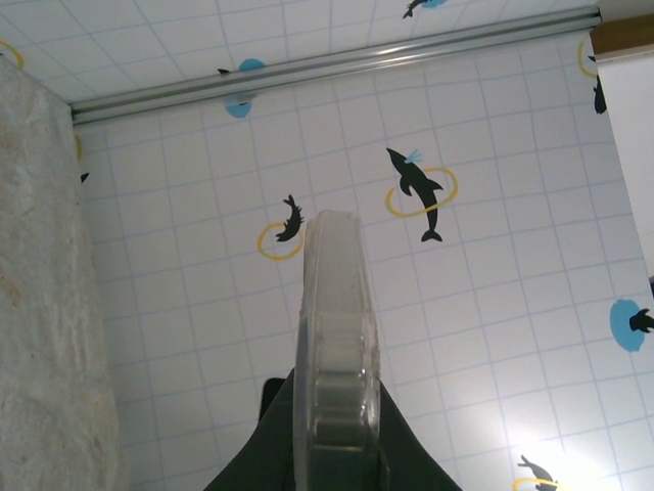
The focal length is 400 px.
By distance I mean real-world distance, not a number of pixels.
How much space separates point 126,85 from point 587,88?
83.1cm

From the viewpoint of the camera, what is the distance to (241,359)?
69.2 centimetres

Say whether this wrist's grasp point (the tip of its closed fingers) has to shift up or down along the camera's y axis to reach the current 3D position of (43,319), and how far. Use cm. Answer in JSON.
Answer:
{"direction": "down", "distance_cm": 5.6}

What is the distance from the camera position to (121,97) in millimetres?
689

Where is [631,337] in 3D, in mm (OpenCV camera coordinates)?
(552, 162, 716)

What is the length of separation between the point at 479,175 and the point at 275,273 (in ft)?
1.345

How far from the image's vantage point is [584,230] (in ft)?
2.384

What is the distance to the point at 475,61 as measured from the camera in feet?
2.426

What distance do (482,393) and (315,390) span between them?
0.736 m

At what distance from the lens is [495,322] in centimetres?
71.2

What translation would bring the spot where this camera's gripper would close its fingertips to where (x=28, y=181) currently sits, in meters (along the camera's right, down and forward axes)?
(-0.385, -0.118, 0.414)

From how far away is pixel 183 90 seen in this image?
2.285ft

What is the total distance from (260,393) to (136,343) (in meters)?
0.230

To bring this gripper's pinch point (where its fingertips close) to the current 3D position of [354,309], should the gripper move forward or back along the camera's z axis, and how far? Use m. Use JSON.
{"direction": "back", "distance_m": 0.023}

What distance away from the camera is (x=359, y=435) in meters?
0.063

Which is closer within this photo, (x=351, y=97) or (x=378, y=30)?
(x=378, y=30)

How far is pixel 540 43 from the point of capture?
745mm

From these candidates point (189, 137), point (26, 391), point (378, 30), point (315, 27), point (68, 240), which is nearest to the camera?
point (26, 391)

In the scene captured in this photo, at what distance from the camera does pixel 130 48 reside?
581 mm

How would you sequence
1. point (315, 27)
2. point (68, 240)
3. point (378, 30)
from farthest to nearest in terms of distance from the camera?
point (378, 30) > point (315, 27) > point (68, 240)

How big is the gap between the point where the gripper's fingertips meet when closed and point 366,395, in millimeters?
32

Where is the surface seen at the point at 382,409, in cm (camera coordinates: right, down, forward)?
(1.0, 2.8, 7.0)

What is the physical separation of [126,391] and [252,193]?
403mm

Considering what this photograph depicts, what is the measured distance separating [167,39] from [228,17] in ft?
0.320

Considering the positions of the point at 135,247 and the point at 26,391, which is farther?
the point at 135,247

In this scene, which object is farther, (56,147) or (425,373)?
(425,373)

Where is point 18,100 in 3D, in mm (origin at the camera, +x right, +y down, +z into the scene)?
(-406, -194, 524)
